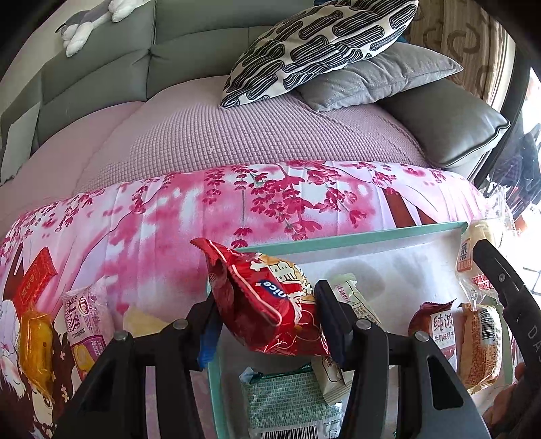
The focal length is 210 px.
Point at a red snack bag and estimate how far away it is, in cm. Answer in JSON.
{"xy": [265, 302], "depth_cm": 8.2}
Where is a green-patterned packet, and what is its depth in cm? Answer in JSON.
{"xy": [286, 406], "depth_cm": 9.0}
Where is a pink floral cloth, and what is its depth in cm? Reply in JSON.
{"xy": [130, 233], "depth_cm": 18.7}
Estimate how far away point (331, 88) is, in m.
0.300
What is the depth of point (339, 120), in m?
0.315
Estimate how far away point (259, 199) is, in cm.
21.2
